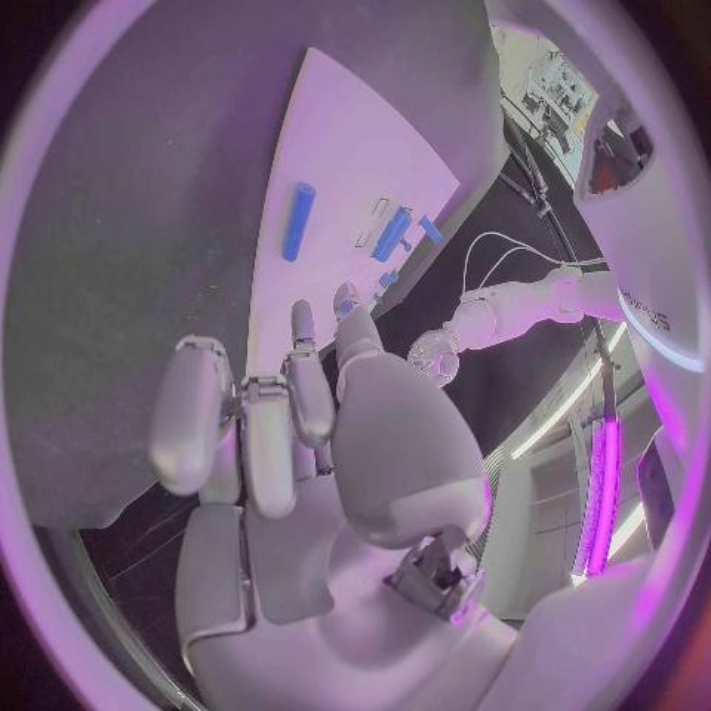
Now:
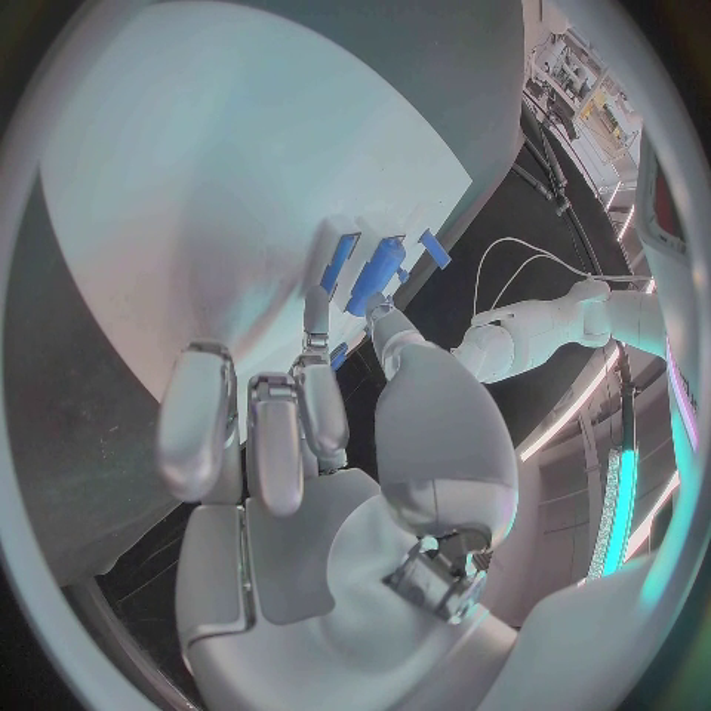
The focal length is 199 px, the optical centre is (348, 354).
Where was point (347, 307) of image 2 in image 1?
[373, 253]
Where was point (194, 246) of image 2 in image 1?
[323, 175]
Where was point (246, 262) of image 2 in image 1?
[335, 197]
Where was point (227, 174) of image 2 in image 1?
[346, 149]
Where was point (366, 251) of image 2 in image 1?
[391, 212]
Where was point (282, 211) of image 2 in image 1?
[357, 176]
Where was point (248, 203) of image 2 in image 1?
[347, 166]
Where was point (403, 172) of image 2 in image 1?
[412, 170]
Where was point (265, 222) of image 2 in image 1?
[349, 179]
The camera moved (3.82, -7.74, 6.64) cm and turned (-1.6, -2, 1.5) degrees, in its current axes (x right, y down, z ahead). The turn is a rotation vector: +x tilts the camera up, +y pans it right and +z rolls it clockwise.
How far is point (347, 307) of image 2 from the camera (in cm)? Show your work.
Same point in image 1: (373, 253)
Lens distortion: too large to triangulate
Depth ≈ 17.1 cm
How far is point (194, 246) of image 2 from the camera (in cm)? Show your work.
Same point in image 1: (323, 175)
Lens distortion: too large to triangulate
Depth ≈ 5.5 cm
